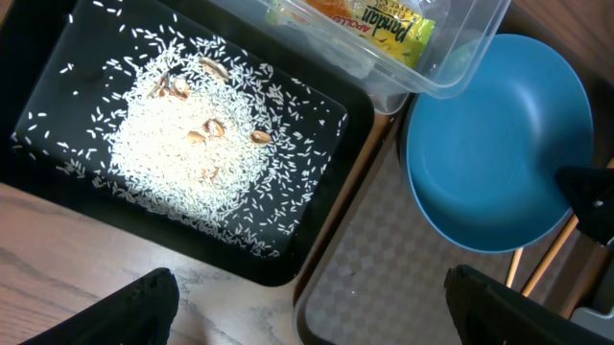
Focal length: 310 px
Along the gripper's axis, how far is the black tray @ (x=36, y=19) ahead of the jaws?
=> Something like 0.187 meters.
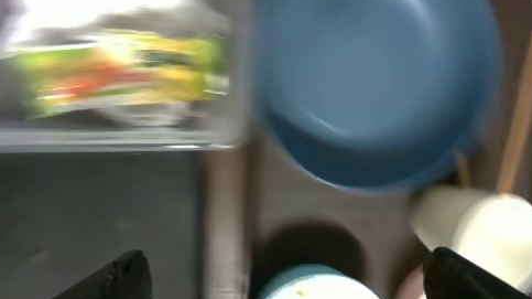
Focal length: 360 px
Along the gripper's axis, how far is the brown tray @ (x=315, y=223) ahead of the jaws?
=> Something like 0.190 meters.
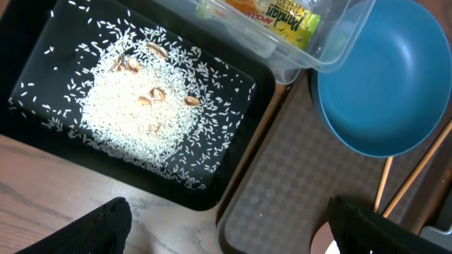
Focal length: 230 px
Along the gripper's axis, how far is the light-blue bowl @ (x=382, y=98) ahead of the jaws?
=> Something like 0.255 meters.
